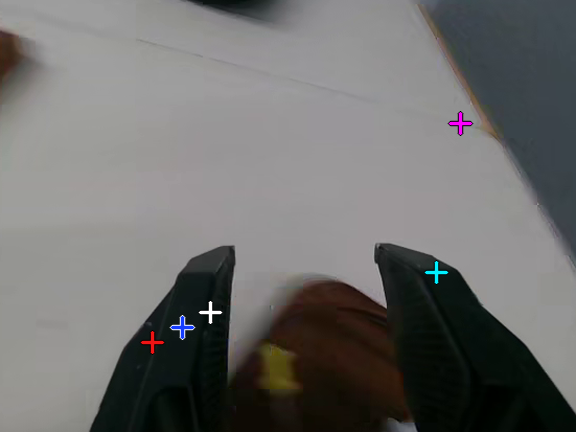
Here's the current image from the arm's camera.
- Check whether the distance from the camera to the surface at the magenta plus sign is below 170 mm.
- no
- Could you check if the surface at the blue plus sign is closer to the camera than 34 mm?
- no
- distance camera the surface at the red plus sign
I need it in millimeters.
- Approximately 63 mm.
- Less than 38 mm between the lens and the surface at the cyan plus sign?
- no
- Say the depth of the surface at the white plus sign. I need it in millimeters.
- I'd estimate 68 mm.
